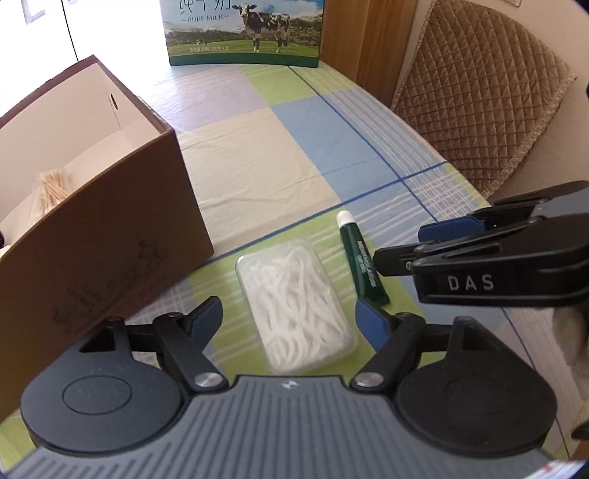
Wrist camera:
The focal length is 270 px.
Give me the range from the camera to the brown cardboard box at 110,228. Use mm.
Somewhere near 117 mm.

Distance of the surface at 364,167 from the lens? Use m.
Close to 0.273 m.

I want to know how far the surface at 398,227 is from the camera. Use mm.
It's 236 mm away.

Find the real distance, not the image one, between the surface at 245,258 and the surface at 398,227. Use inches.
About 5.5 in.

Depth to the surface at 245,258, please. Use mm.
The camera is 186 mm from the surface at 245,258.

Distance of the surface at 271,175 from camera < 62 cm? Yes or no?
Yes

